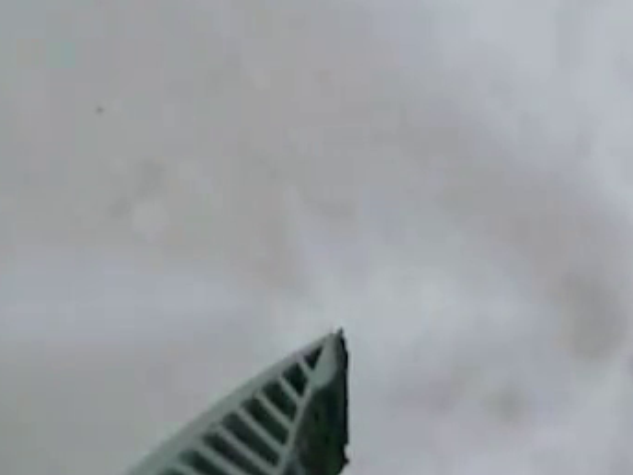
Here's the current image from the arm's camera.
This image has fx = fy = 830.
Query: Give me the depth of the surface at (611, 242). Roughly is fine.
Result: 124 mm.
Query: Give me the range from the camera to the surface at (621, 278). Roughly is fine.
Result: 125 mm.
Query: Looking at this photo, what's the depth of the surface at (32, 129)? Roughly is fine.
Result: 131 mm.
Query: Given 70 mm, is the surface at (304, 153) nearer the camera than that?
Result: No.
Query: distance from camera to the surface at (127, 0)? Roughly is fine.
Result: 124 mm.
